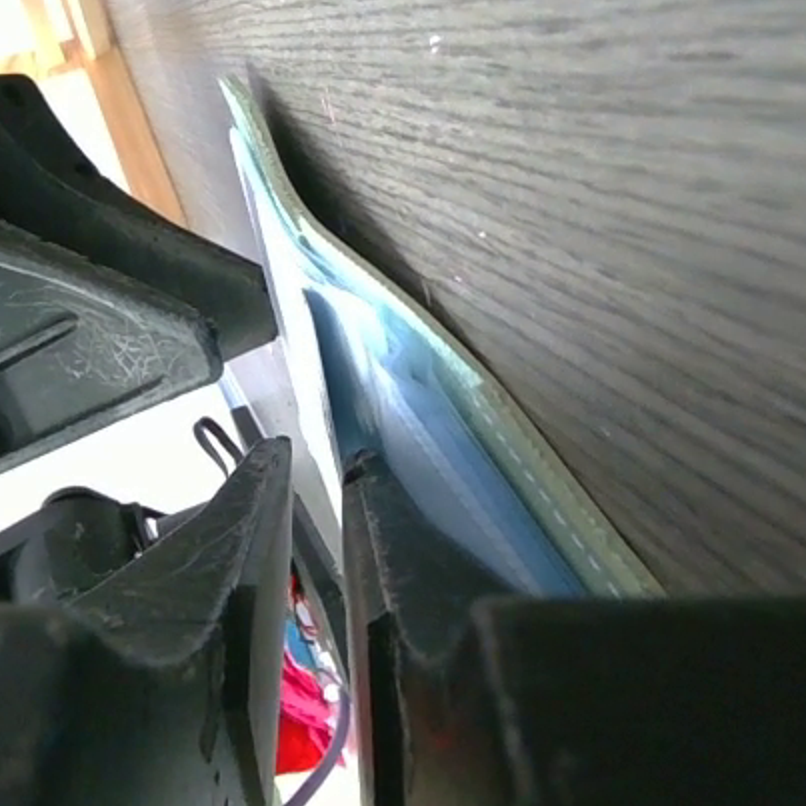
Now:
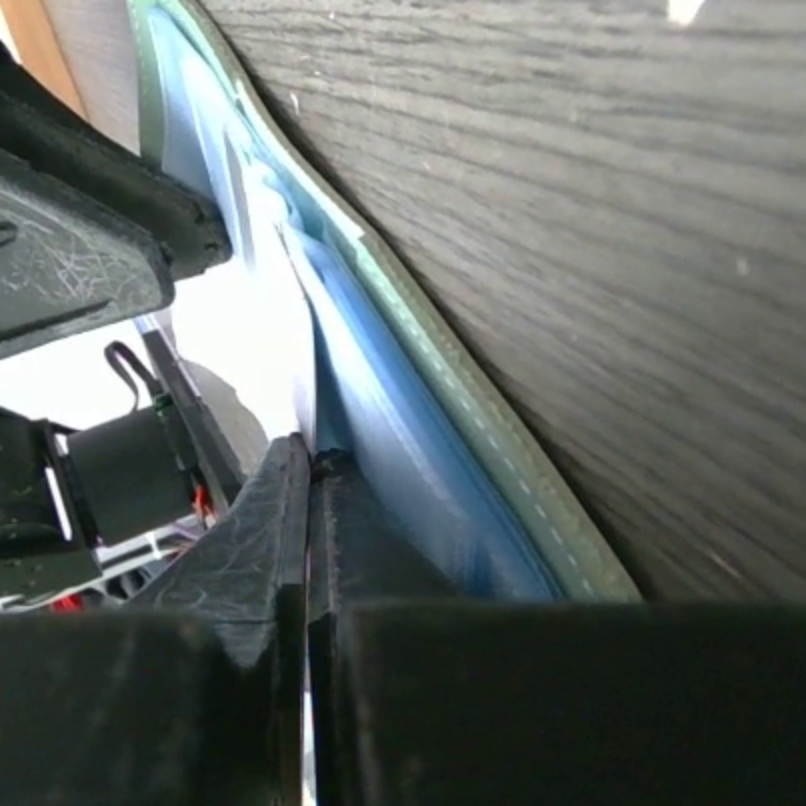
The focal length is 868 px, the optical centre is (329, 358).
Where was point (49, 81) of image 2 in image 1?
[136, 171]
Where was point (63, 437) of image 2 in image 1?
[153, 520]
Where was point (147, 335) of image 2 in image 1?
[235, 410]
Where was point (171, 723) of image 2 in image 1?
on the gripper
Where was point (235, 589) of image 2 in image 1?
on the gripper
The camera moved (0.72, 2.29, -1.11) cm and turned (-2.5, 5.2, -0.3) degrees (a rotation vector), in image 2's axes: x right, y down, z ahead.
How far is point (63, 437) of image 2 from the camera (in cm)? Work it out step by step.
Same point in image 1: (153, 520)
Lens distortion: small
With the camera's turn undone = (153, 520) rotated by (2.5, -5.2, 0.3) degrees = (70, 483)
Parallax in y = 483 - 437 = 46 px
Pixels from centre = 483 - 358 = 125 px
Depth = (focal length × move down - pixels from centre × move ahead) / parallax = (868 × 2.29 - 125 × (-1.11)) / 46 = (1987.72 - (-138.75)) / 46 = 2126.47 / 46 = 46.2 cm
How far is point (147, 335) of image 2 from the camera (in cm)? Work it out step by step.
Same point in image 1: (235, 410)
Lens distortion: small
With the camera's turn undone = (235, 410) rotated by (2.5, -5.2, 0.3) degrees = (154, 372)
Parallax in y = 372 - 335 = 37 px
Pixels from centre = 372 - 358 = 14 px
Depth = (focal length × move down - pixels from centre × move ahead) / parallax = (868 × 2.29 - 14 × (-1.11)) / 37 = (1987.72 - (-15.54)) / 37 = 2003.26 / 37 = 54.1 cm
